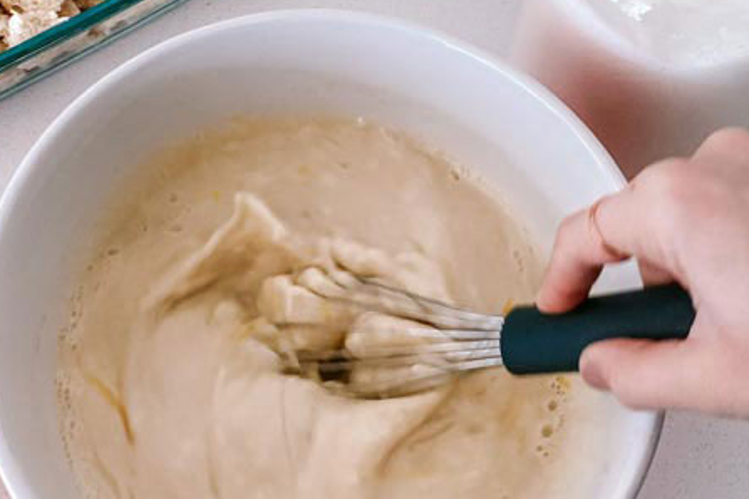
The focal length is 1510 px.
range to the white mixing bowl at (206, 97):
62.2 centimeters
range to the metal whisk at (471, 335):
57.2 centimeters
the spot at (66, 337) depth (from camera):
58.4 centimeters
